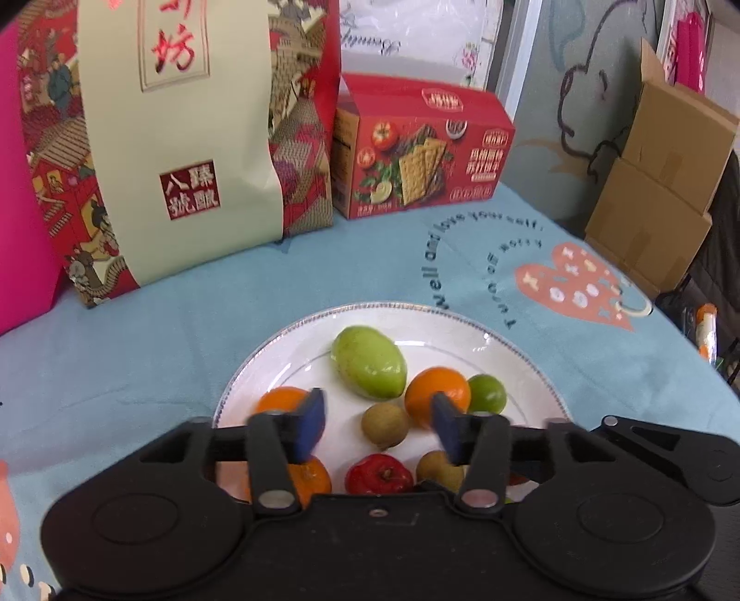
> Of the spot at (337, 485) and the spot at (559, 329), is the latter farther from the camera? Yes or no?
Yes
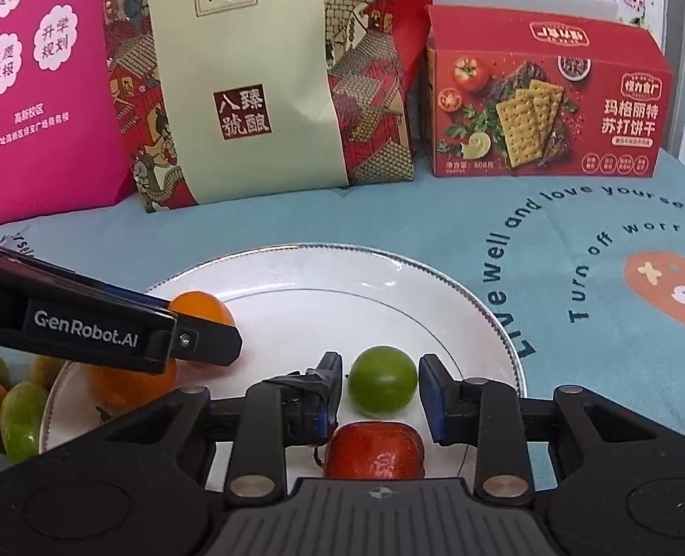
> Of the spot at (63, 349) and the spot at (621, 18), is the latter farther from the camera? Yes or no?
Yes
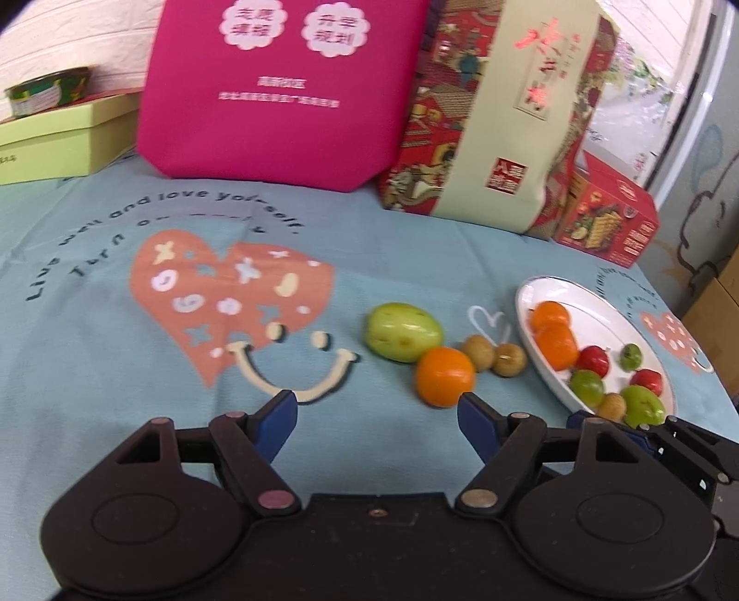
> Of the spot at (167, 372) and the spot at (509, 53), is the latter farther from the camera? Yes or no?
Yes
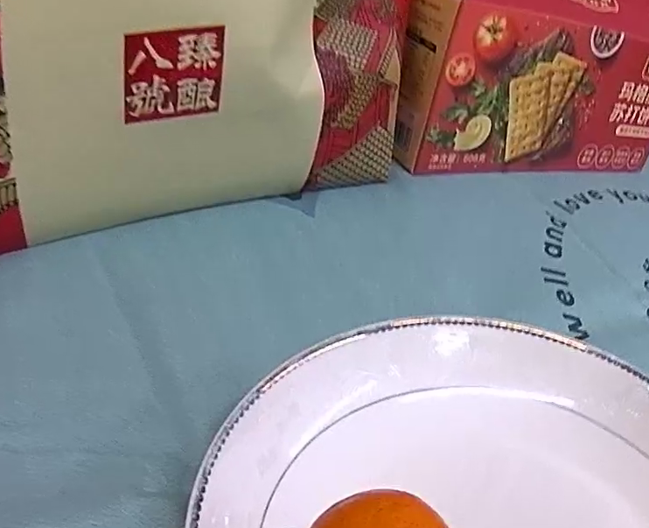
> Of the spot at (101, 219) and the spot at (201, 414), is the latter farther from the camera? Yes or no?
No
